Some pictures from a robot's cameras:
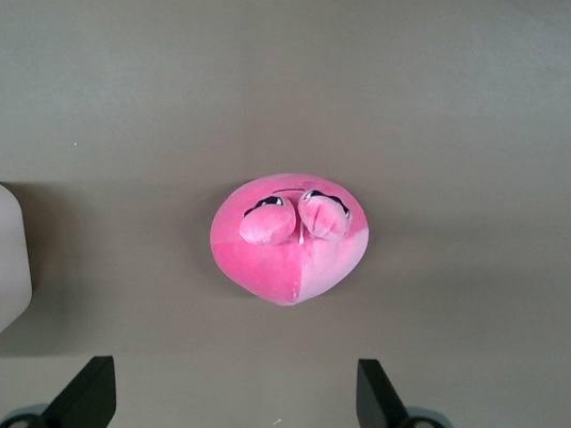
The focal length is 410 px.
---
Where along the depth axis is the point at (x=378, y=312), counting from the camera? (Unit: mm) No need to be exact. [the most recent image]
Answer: Somewhere near 592 millimeters.
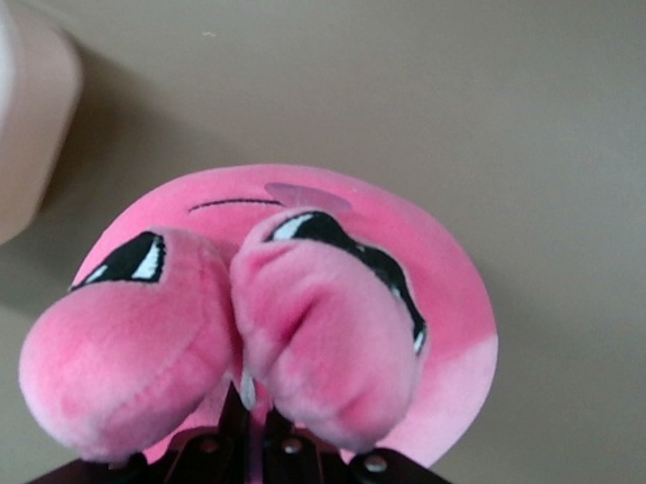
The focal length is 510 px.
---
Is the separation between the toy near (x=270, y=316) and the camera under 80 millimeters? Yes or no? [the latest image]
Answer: No
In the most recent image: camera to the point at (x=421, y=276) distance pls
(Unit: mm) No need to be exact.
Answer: Somewhere near 165 millimeters.
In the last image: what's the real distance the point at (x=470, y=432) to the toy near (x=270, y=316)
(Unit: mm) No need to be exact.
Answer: About 430 millimeters.
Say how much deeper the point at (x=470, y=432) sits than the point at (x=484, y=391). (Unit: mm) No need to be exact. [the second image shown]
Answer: The point at (x=470, y=432) is 303 millimeters farther back.
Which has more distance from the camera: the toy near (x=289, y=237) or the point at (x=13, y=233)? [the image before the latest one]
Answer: I'd go with the point at (x=13, y=233).
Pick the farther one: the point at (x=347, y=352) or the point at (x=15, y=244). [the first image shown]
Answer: It would be the point at (x=347, y=352).
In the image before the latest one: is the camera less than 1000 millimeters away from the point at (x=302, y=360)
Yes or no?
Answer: Yes
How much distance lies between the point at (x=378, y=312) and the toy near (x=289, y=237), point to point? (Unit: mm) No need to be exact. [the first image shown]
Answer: About 245 millimeters apart.
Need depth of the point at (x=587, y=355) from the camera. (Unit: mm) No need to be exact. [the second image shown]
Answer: 459 millimeters.
